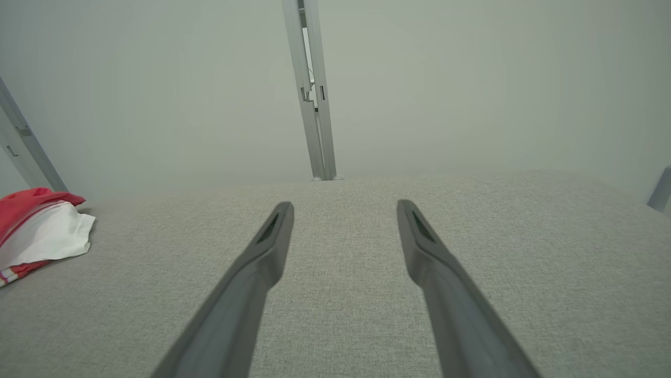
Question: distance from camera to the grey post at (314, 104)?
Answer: 0.701 metres

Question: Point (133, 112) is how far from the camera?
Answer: 0.768 metres

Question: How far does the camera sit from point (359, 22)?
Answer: 0.600 metres

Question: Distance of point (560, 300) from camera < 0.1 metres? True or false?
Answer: false

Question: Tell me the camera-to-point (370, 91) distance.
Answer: 0.666 metres

